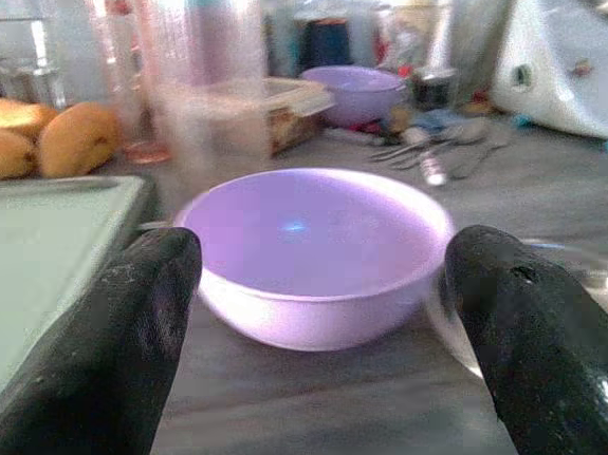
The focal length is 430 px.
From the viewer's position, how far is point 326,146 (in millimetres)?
514

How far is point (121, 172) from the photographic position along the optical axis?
1.463 ft

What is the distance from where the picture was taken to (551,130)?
0.57m

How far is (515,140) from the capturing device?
0.54 metres

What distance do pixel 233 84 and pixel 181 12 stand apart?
6.5 cm

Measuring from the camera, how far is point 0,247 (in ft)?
0.92

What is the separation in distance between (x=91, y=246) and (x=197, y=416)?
15.0 cm

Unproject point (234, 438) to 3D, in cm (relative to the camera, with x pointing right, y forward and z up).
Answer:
(-2.9, 17.9, -8.9)

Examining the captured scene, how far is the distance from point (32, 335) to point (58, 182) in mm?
205

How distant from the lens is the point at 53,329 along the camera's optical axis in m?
0.06

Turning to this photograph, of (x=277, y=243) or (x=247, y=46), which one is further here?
(x=247, y=46)

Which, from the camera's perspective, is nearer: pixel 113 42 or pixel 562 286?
pixel 562 286

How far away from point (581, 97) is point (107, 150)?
0.54 m

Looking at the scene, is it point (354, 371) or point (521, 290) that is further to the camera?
point (354, 371)

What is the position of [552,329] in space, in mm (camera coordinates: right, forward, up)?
(36, 63, -15)

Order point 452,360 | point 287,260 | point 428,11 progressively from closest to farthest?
point 452,360 → point 287,260 → point 428,11

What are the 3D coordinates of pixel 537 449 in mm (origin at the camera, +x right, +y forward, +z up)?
(37, 67, -35)

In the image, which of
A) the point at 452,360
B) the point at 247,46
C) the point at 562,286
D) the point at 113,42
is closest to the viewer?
the point at 562,286

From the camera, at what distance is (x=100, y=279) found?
6.9cm

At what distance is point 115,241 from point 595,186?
43.0cm

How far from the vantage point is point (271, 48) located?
0.66 m

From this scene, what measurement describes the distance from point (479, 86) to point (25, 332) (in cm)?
73.0

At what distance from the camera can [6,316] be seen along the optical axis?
217 millimetres
